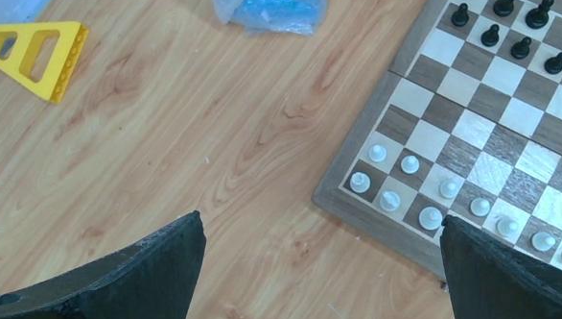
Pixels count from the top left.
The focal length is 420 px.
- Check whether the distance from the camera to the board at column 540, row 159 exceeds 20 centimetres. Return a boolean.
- true
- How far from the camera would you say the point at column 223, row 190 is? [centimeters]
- 43.1 centimetres
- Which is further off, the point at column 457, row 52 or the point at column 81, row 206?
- the point at column 81, row 206
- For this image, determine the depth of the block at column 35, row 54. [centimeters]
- 51.9 centimetres
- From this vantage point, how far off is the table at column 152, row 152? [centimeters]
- 46.0 centimetres
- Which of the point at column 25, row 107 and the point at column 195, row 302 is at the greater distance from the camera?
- the point at column 25, row 107
